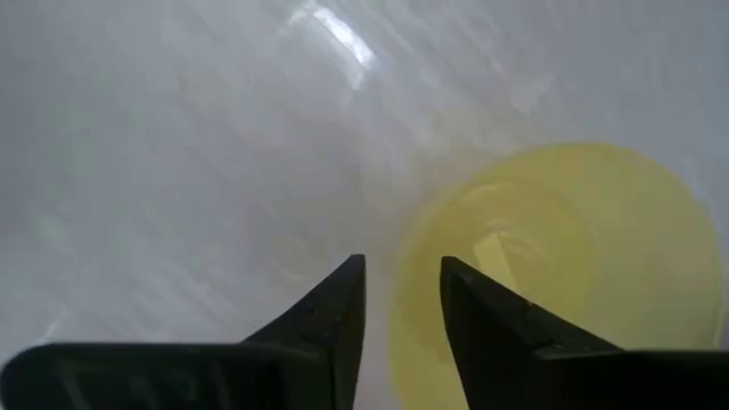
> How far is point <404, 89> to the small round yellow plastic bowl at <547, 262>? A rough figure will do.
approximately 4 in
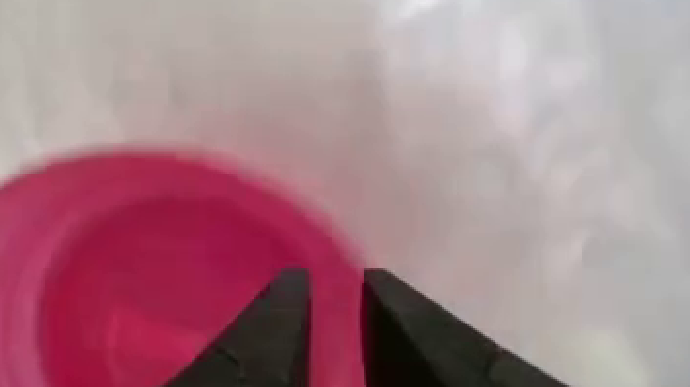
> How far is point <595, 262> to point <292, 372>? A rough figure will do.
approximately 5 in
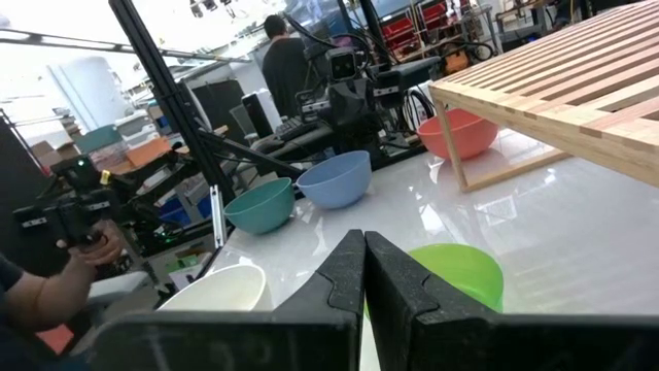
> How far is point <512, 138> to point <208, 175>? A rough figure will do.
approximately 26 in
